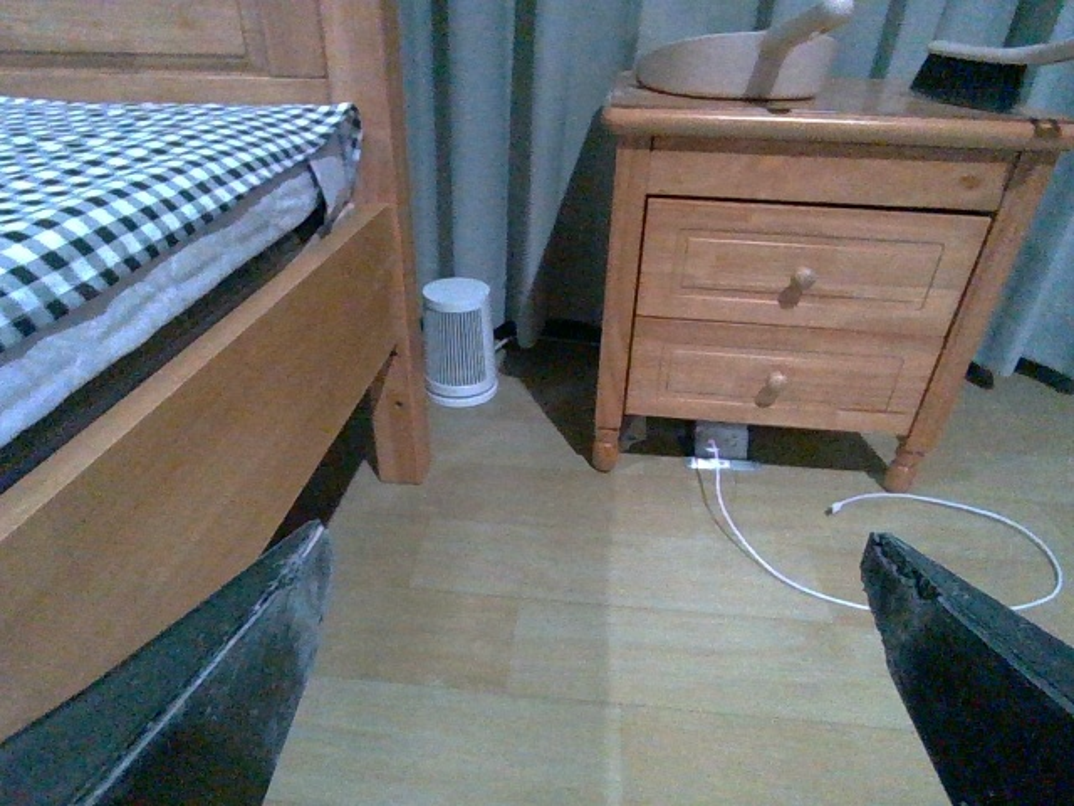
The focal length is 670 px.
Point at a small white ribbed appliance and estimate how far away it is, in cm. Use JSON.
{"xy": [460, 351], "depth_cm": 101.3}
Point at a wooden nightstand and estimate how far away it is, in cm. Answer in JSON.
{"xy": [811, 252], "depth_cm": 76.4}
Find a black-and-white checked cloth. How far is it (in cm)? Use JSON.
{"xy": [106, 183], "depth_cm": 37.4}
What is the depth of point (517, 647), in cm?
70.6
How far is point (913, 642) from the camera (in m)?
0.087
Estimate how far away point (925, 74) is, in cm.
81.5
